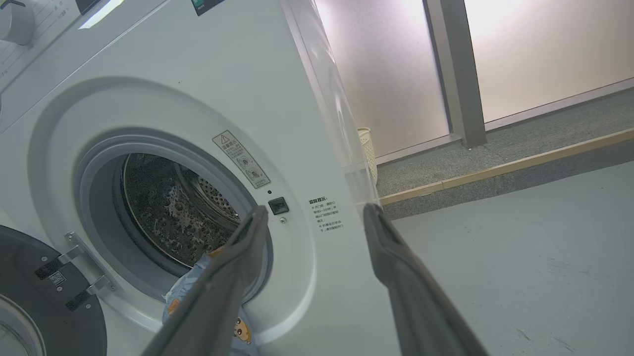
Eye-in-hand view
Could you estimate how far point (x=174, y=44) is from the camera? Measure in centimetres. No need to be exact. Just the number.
24
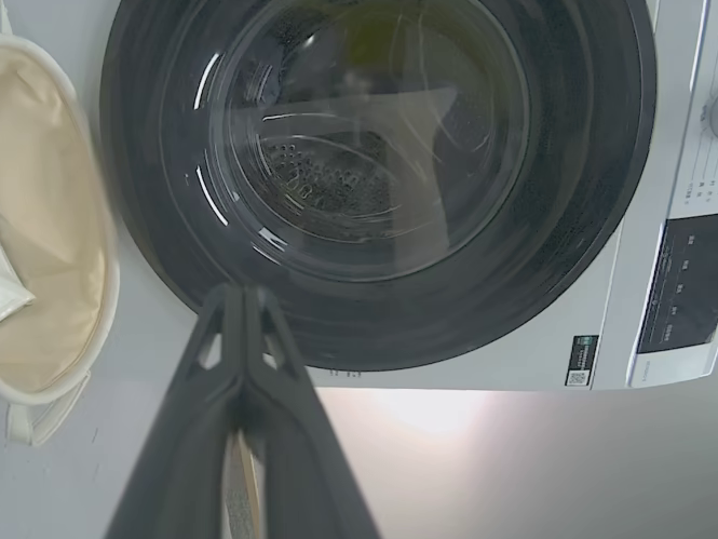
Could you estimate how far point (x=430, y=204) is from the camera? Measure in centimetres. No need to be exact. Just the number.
55
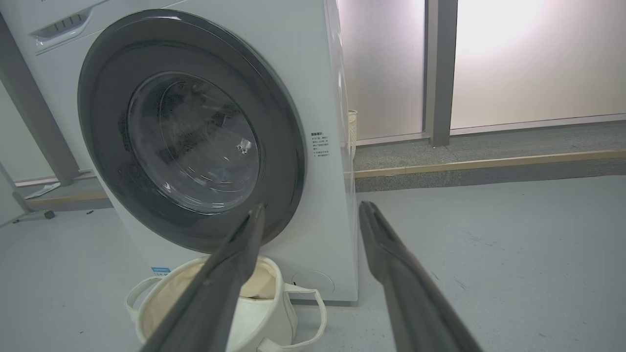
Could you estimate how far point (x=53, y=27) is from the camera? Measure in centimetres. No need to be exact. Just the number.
45
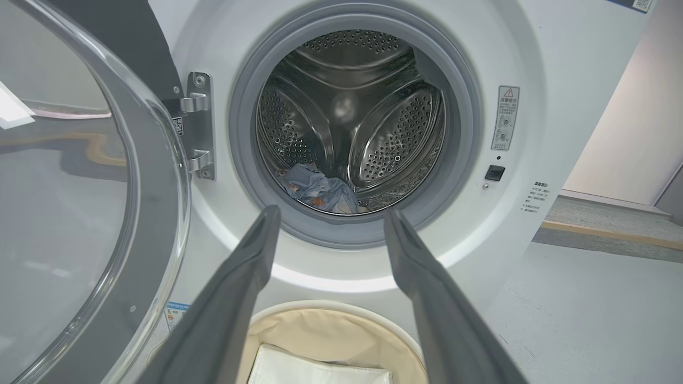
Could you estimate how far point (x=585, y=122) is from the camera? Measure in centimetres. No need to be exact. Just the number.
31
